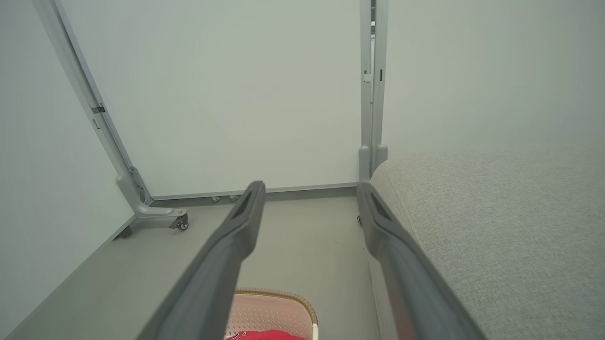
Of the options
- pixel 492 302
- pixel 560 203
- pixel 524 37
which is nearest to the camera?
pixel 492 302

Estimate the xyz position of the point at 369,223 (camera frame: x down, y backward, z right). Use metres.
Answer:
(0.020, -0.087, 0.025)

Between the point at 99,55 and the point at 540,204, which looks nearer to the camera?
the point at 540,204

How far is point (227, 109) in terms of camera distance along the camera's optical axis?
0.844 meters

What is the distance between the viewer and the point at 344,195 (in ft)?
3.290

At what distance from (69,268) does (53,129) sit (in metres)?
0.419

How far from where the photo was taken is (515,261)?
24.3cm

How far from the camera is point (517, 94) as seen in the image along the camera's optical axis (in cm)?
75.3

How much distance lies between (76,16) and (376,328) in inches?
50.28

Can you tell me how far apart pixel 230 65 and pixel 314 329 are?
2.545 ft

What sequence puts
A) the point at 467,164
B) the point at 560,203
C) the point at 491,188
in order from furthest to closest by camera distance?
the point at 467,164, the point at 491,188, the point at 560,203

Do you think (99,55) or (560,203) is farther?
(99,55)

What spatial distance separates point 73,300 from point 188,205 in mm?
500

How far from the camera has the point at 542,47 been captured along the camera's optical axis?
68.6 centimetres

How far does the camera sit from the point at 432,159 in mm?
471

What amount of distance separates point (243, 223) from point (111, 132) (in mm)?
1087

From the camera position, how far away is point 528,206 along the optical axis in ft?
1.000

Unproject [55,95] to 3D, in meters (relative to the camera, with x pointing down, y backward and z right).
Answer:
(-0.220, -0.657, -0.740)

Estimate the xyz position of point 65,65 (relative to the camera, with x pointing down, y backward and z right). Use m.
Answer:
(-0.330, -0.701, -0.756)

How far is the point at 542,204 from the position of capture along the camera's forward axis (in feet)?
0.988

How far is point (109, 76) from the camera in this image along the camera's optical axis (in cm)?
80.6

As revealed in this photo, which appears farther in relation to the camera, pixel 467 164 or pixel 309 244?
pixel 309 244

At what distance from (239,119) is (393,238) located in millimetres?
850
